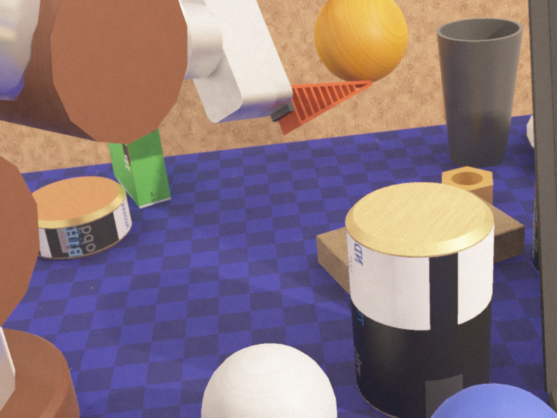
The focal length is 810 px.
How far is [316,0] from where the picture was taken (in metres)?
0.993

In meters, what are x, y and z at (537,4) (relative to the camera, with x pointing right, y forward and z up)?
(0.134, 0.420, 0.106)

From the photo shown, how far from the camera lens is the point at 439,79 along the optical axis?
41.30 inches

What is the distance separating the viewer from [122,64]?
0.441 m

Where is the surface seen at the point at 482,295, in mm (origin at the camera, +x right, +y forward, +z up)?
(102, 403, -43)

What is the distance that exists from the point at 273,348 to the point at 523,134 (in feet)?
1.462

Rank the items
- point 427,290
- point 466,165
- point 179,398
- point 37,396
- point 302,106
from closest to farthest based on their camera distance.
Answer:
point 427,290 < point 37,396 < point 179,398 < point 302,106 < point 466,165

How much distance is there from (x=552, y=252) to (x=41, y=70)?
0.279m

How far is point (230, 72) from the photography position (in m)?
0.546

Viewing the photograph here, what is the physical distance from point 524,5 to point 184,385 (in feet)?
2.420

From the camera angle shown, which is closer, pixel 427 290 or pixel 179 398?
pixel 427 290

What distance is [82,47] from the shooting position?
1.366ft

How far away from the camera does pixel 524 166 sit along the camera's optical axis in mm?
692

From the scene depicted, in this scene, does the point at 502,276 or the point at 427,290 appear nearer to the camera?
the point at 427,290

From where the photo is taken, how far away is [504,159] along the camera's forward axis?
707mm

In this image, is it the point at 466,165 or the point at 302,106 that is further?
the point at 466,165

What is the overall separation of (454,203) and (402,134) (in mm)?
373

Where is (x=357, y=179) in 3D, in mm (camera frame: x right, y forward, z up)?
(68, 702, 26)

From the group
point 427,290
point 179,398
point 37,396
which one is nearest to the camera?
point 427,290

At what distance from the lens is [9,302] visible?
39.0 cm

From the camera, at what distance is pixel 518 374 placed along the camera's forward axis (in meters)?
0.458

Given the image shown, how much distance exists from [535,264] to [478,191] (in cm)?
9.7

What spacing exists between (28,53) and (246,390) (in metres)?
0.199
